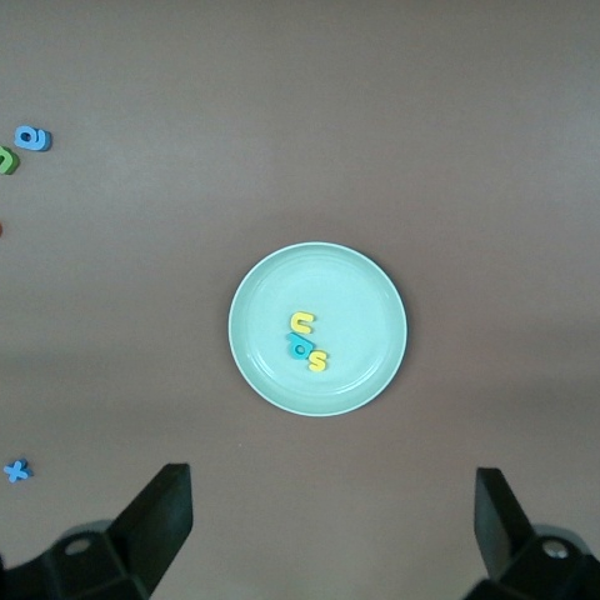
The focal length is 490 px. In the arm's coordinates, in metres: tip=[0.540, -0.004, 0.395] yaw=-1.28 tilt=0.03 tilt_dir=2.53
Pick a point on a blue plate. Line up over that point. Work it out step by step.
Blue plate: at (331, 281)
Where the gripper would land: (364, 308)
Error right in the picture ≈ -0.036 m
Error up in the picture ≈ 0.032 m
Picture right, in the arm's axes = (cos(yaw), sin(yaw)) = (cos(-1.28), sin(-1.28)) = (0.287, -0.958)
Picture up, in the arm's axes = (-sin(yaw), cos(yaw)) = (0.958, 0.287)
Move = error right · picture right + error up · picture up = -0.036 · (0.287, -0.958) + 0.032 · (0.958, 0.287) = (0.020, 0.044) m
Target = tip + move = (0.540, -0.004) + (0.020, 0.044) = (0.560, 0.040) m
Length of the move = √(0.020² + 0.044²) = 0.048 m
Lined up already (within 0.02 m)? 0.048 ≥ 0.02, so no
